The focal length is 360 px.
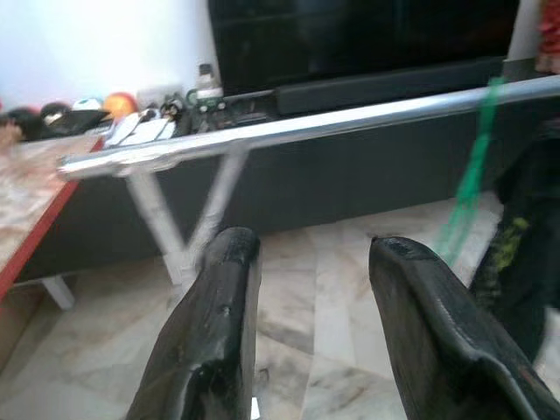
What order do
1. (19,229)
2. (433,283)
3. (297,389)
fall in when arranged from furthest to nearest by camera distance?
(297,389), (19,229), (433,283)

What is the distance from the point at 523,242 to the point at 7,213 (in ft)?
2.040

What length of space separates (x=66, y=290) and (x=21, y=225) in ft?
3.131

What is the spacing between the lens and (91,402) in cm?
94.0

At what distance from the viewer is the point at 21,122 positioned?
107.0 cm

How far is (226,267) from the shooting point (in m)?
0.076

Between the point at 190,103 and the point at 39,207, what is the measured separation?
869 mm

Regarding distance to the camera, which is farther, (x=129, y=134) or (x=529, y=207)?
(x=129, y=134)

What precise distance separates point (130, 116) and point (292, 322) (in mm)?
814

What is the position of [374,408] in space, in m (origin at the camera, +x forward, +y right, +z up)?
(0.879, 0.226, -0.497)

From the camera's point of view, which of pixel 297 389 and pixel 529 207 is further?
pixel 297 389

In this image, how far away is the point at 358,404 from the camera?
2.915 feet

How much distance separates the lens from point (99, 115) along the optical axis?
3.312ft

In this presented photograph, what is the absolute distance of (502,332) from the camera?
0.062 m

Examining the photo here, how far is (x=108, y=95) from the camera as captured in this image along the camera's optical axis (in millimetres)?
1190

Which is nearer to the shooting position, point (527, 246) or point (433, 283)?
point (433, 283)

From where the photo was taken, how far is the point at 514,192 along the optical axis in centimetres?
43.9

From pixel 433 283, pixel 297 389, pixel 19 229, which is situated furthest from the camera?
pixel 297 389

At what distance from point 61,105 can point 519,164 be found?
1.269 meters

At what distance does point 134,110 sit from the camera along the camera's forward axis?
1.167m

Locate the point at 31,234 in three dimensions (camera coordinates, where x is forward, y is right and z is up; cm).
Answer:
(41.1, -29.4, -2.9)

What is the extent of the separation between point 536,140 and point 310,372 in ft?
2.655

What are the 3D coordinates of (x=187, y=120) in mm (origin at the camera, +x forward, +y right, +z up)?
(1103, -298, 277)
